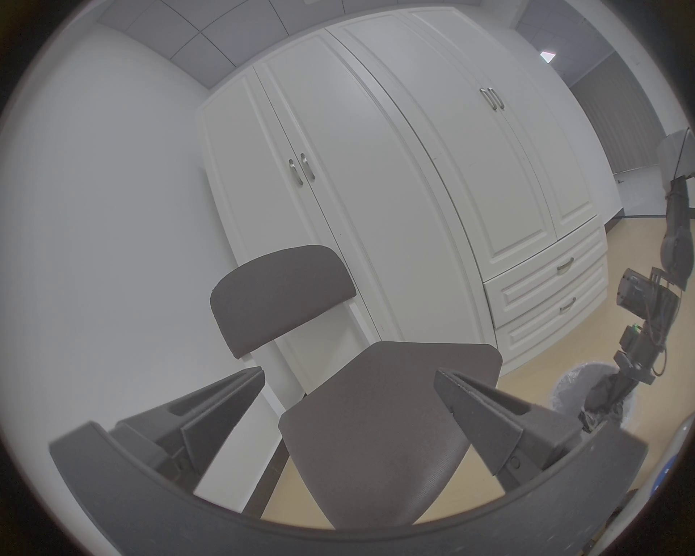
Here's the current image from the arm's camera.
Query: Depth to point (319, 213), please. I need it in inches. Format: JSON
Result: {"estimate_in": 23.7}
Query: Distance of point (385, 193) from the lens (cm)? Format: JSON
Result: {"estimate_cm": 56.0}
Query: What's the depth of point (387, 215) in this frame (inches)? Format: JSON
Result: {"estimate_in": 22.5}
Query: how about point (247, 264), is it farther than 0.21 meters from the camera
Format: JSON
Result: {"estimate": true}
